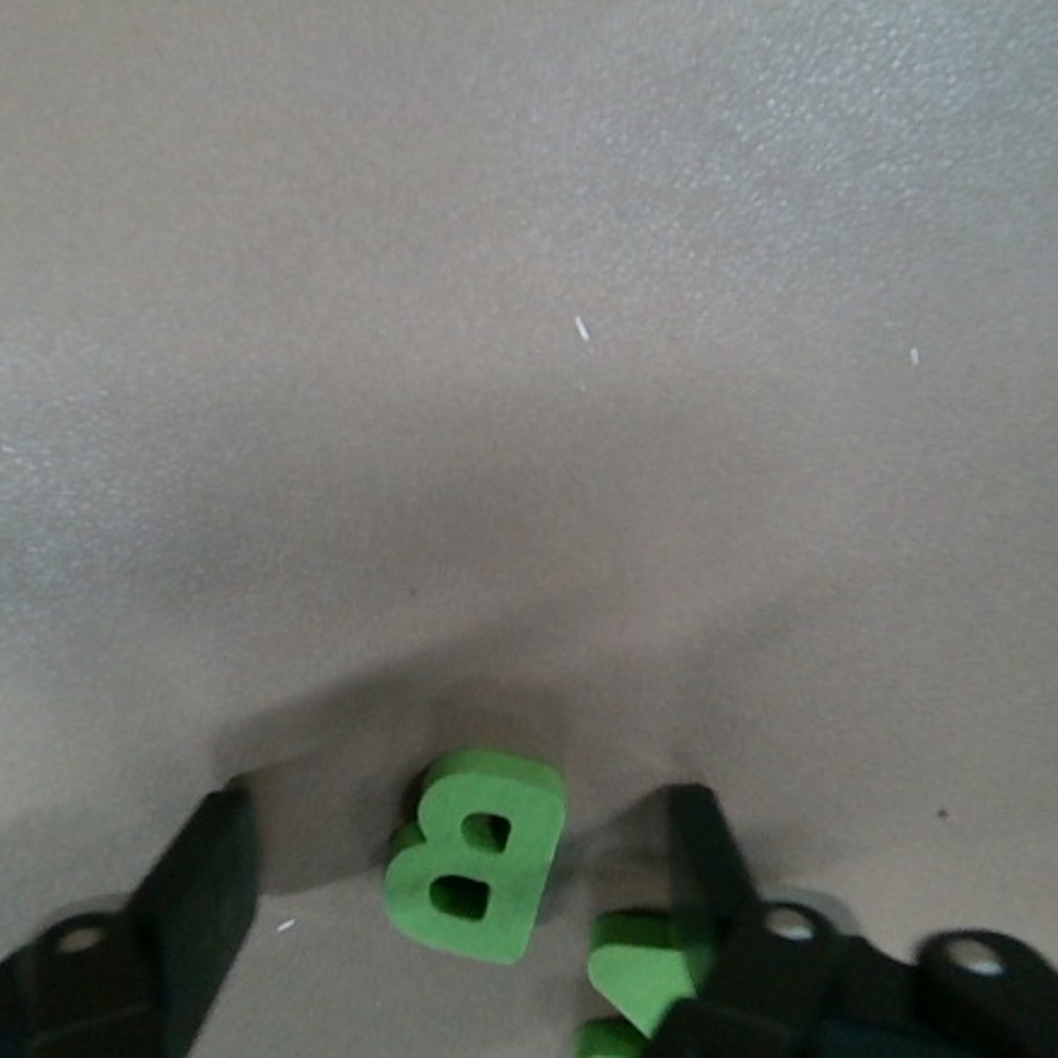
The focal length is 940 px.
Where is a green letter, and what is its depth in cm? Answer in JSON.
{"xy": [463, 883], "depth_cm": 15.5}
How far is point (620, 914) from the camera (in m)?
0.155
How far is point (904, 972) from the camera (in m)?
0.107
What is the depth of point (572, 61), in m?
0.134
